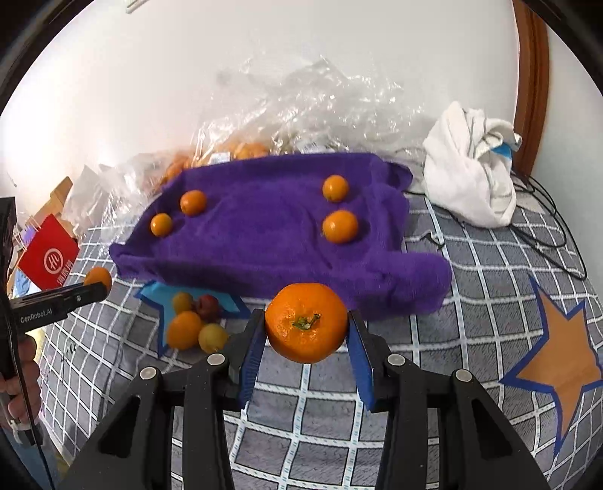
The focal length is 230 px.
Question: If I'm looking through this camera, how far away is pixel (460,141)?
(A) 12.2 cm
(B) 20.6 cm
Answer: (B)

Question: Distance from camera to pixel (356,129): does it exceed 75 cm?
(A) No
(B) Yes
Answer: (A)

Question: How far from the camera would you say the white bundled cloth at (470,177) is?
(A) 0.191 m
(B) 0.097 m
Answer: (A)

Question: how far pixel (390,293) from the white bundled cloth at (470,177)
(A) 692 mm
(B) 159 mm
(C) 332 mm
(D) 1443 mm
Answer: (B)

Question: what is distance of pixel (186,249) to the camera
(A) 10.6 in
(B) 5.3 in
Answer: (A)

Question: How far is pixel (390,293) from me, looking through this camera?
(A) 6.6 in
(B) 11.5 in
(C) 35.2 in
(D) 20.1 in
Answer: (A)

